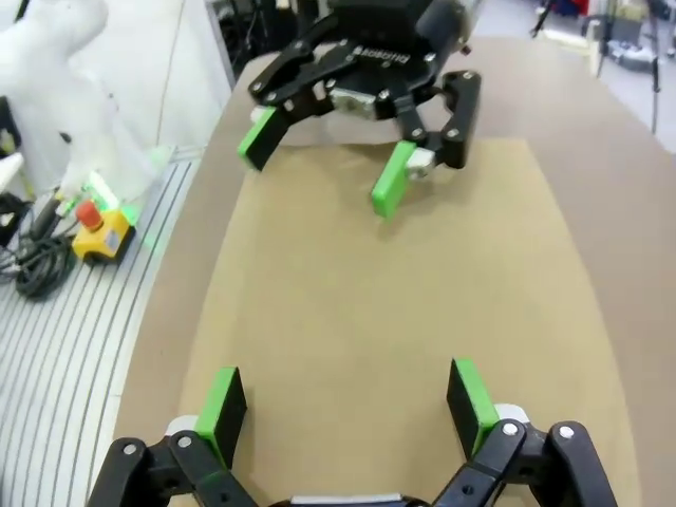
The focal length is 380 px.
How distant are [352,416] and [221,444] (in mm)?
53

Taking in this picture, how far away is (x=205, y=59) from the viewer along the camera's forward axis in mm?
1542

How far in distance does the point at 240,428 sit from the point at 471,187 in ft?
0.599

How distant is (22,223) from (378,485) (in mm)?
901

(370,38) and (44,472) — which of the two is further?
(44,472)

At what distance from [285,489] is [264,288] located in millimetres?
97

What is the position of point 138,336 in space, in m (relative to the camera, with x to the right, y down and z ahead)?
(-0.165, 0.062, 0.282)

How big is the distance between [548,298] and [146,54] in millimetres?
1553

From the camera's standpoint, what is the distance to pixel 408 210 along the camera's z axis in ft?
0.700

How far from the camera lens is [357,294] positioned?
18.0cm

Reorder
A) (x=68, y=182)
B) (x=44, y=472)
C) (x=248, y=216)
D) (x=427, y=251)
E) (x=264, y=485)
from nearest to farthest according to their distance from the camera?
(x=264, y=485)
(x=427, y=251)
(x=248, y=216)
(x=44, y=472)
(x=68, y=182)

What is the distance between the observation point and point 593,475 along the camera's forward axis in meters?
0.076

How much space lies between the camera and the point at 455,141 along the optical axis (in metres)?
0.182

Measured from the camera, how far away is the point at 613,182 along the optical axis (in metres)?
0.319

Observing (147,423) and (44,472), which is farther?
(44,472)

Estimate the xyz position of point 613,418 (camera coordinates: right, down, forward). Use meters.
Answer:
(0.115, 0.067, 0.122)

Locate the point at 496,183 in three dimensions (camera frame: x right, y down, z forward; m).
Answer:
(0.098, -0.048, 0.221)

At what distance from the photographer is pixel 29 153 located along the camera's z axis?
144.5 centimetres

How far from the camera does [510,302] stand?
169 millimetres

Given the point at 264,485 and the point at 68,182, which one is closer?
the point at 264,485

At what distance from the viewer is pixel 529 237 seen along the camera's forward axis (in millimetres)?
192

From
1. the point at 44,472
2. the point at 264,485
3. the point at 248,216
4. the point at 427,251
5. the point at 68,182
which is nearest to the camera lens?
the point at 264,485

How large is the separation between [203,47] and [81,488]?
1.735 meters
